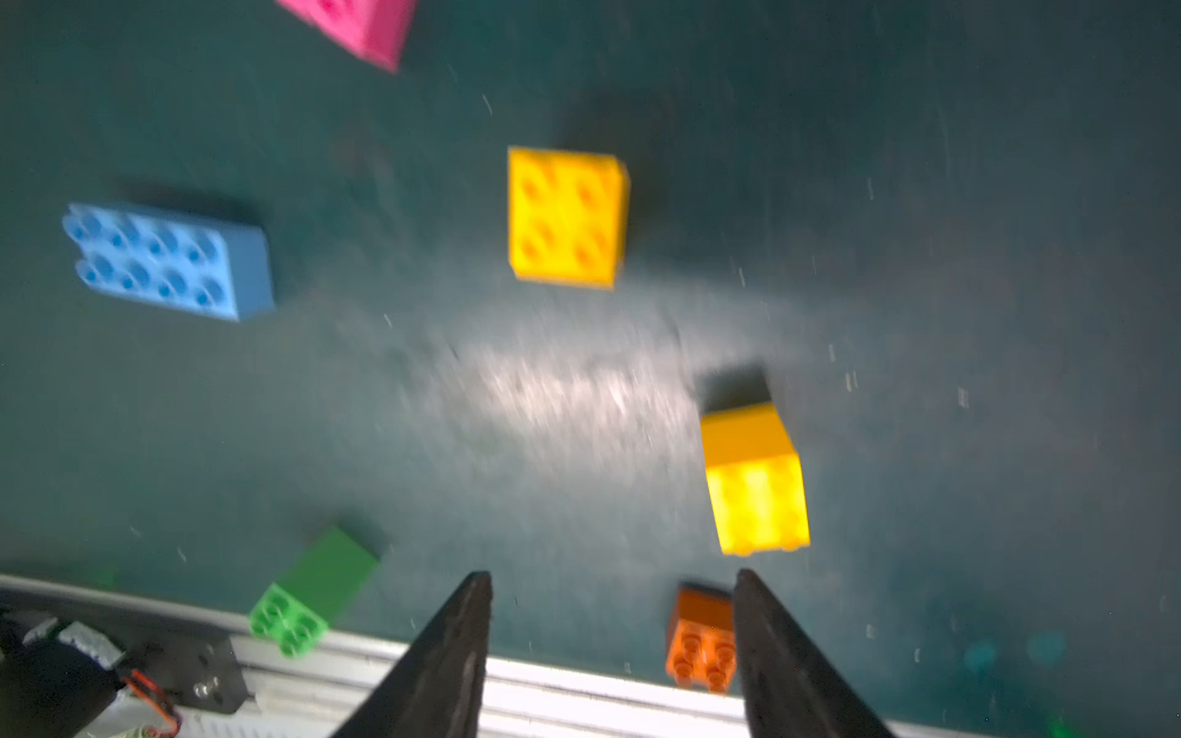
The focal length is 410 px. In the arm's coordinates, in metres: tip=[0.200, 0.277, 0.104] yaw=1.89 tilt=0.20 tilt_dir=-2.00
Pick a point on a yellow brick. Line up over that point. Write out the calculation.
Yellow brick: pixel (568, 190)
Where the gripper would land: (632, 410)
Error right in the image ≈ -0.019 m
Error up in the image ≈ 0.083 m
Image right, in the arm's axes = (cos(yaw), sin(yaw)) = (cos(1.89), sin(1.89)) = (-0.314, 0.949)
Image up, in the arm's axes = (-sin(yaw), cos(yaw)) = (-0.949, -0.314)
Move = error right × image right + error up × image up = -0.019 × (-0.314, 0.949) + 0.083 × (-0.949, -0.314) = (-0.073, -0.044) m
Goal = tip + move = (0.200, 0.277) + (-0.073, -0.044) = (0.127, 0.233) m
Length of the move = √((-0.073)² + (-0.044)²) = 0.085 m
Lined up before moving (within 0.02 m)? 0.085 ≥ 0.02, so no
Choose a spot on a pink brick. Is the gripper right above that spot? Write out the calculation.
Pink brick: pixel (366, 26)
Where the gripper would land: (632, 410)
Error right in the image ≈ -0.087 m
Error up in the image ≈ 0.130 m
Image right, in the arm's axes = (cos(yaw), sin(yaw)) = (cos(1.89), sin(1.89)) = (-0.314, 0.949)
Image up, in the arm's axes = (-sin(yaw), cos(yaw)) = (-0.949, -0.314)
Move = error right × image right + error up × image up = -0.087 × (-0.314, 0.949) + 0.130 × (-0.949, -0.314) = (-0.096, -0.123) m
Goal = tip + move = (0.200, 0.277) + (-0.096, -0.123) = (0.104, 0.154) m
Length of the move = √((-0.096)² + (-0.123)²) = 0.156 m
Lined up (within 0.02 m)? 0.156 ≥ 0.02, so no
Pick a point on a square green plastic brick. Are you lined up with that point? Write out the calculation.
Square green plastic brick: pixel (305, 601)
Where the gripper would land: (632, 410)
Error right in the image ≈ -0.152 m
Error up in the image ≈ -0.089 m
Image right, in the arm's axes = (cos(yaw), sin(yaw)) = (cos(1.89), sin(1.89)) = (-0.314, 0.949)
Image up, in the arm's axes = (-sin(yaw), cos(yaw)) = (-0.949, -0.314)
Move = error right × image right + error up × image up = -0.152 × (-0.314, 0.949) + (-0.089) × (-0.949, -0.314) = (0.132, -0.116) m
Goal = tip + move = (0.200, 0.277) + (0.132, -0.116) = (0.332, 0.161) m
Length of the move = √(0.132² + (-0.116)²) = 0.176 m
Lined up (within 0.02 m)? 0.176 ≥ 0.02, so no
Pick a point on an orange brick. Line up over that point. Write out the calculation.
Orange brick: pixel (699, 644)
Where the gripper would land: (632, 410)
Error right in the image ≈ 0.038 m
Error up in the image ≈ -0.109 m
Image right, in the arm's axes = (cos(yaw), sin(yaw)) = (cos(1.89), sin(1.89)) = (-0.314, 0.949)
Image up, in the arm's axes = (-sin(yaw), cos(yaw)) = (-0.949, -0.314)
Move = error right × image right + error up × image up = 0.038 × (-0.314, 0.949) + (-0.109) × (-0.949, -0.314) = (0.092, 0.070) m
Goal = tip + move = (0.200, 0.277) + (0.092, 0.070) = (0.292, 0.347) m
Length of the move = √(0.092² + 0.070²) = 0.116 m
Lined up before moving (within 0.02 m)? 0.116 ≥ 0.02, so no
